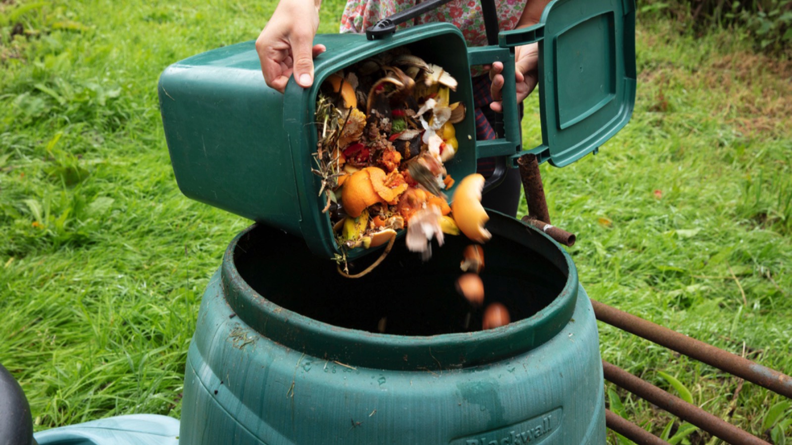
What would the dark opening of compost bin at (402, 281) measure tip to tip? A rough figure will do. Write numbers in words.

Forty-eight centimetres

Given the dark opening of compost bin at (402, 281) and the rim of compost bin at (408, 346), return the one farther from the camera.

The dark opening of compost bin

What's the overall length of the rim of compost bin at (408, 346)? A rough figure will do. Write numbers in words.

Thirty-six centimetres

